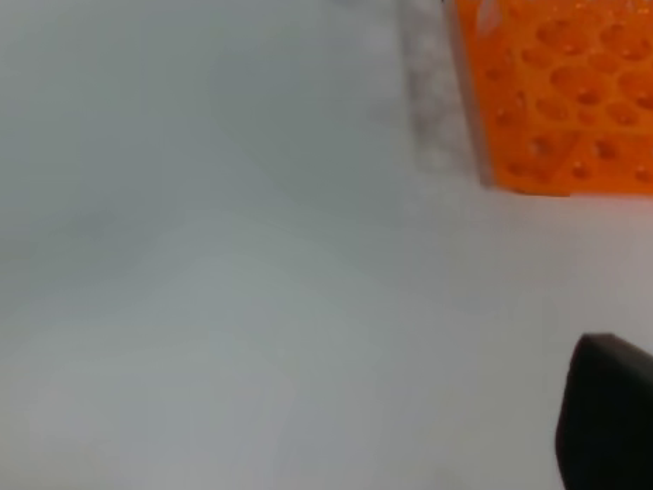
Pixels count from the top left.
**Question:** How far is the rack near <569, 86> from my fingertips? Tell me briefly.
**Answer:** 39.1 cm, roughly.

